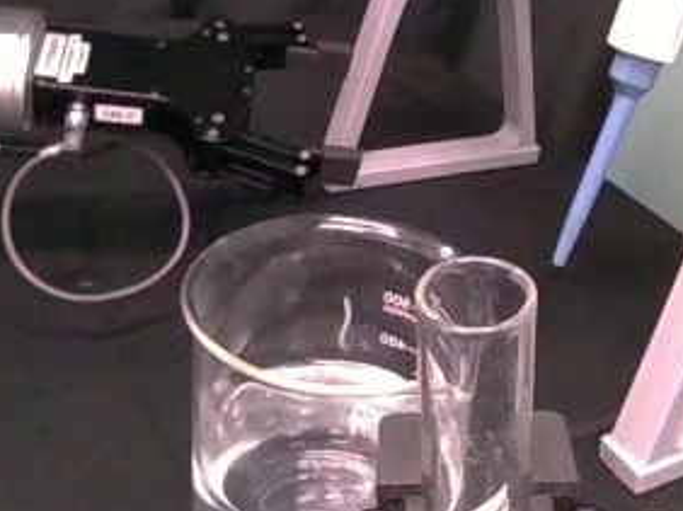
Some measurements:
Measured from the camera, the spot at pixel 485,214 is 24.1 inches away.
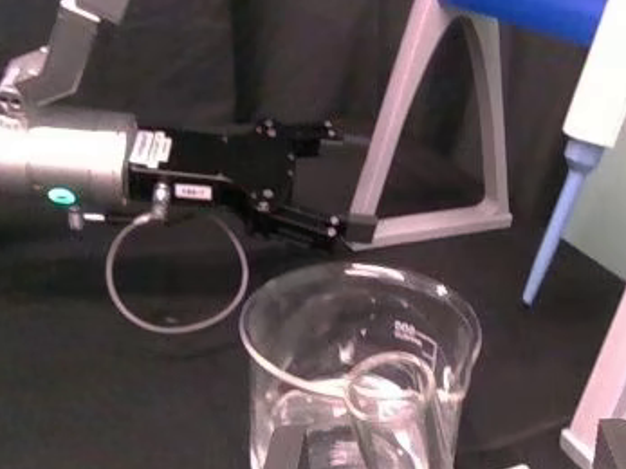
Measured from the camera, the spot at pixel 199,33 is 33.5 inches away.
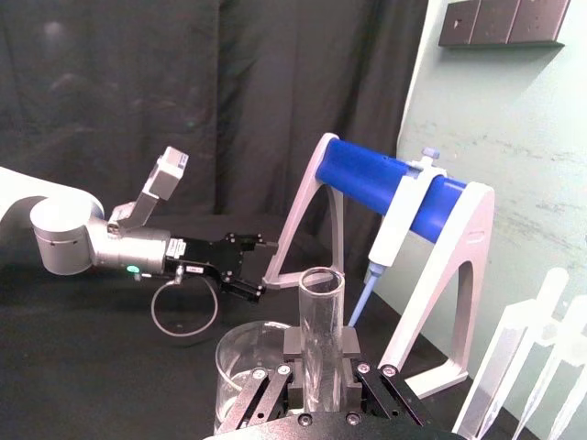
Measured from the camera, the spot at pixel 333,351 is 5.2 inches away.
